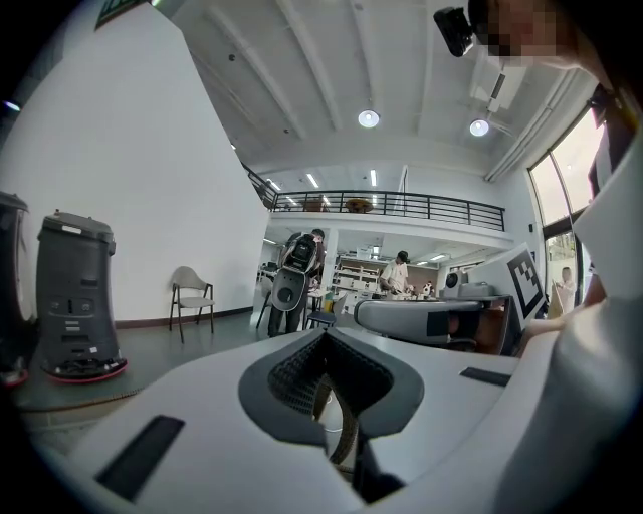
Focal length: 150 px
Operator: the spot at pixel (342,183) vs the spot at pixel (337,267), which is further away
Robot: spot at pixel (342,183)
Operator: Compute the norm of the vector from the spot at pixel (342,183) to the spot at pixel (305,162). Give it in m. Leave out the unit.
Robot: 2.23
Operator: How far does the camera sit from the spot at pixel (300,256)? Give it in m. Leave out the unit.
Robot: 1.70
